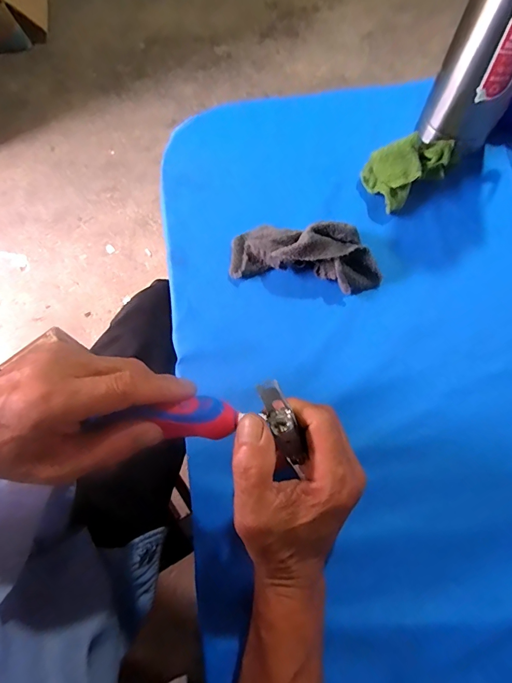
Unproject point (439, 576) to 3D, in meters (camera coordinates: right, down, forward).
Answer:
(0.142, 0.182, 0.313)

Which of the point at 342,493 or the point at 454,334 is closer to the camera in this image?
the point at 342,493

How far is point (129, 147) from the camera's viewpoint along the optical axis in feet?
4.131

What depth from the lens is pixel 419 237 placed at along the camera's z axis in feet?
1.374

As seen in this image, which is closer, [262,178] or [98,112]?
[262,178]

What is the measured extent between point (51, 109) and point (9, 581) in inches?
58.81

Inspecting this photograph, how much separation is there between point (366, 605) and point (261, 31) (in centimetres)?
170.7

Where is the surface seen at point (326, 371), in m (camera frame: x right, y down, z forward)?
(0.066, 0.028, 0.378)

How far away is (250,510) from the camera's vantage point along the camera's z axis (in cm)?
24.4

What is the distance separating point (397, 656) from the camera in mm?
294

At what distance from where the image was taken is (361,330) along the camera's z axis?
1.278 ft

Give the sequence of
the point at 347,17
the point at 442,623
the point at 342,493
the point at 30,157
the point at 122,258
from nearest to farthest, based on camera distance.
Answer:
the point at 342,493 → the point at 442,623 → the point at 122,258 → the point at 30,157 → the point at 347,17

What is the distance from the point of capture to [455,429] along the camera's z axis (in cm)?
35.7

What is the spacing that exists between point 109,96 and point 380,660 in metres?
1.610

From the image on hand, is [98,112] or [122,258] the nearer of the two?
[122,258]

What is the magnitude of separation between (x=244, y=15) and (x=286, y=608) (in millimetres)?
1817

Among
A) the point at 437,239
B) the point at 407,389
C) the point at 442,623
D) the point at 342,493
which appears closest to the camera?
the point at 342,493

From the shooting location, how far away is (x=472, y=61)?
0.381m

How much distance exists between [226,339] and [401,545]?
229 millimetres

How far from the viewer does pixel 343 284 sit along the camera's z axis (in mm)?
385

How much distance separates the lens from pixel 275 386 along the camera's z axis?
0.832ft

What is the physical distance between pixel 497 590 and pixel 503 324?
0.229 m

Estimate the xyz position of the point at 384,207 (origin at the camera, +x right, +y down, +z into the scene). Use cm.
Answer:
(13.6, -14.2, 42.9)
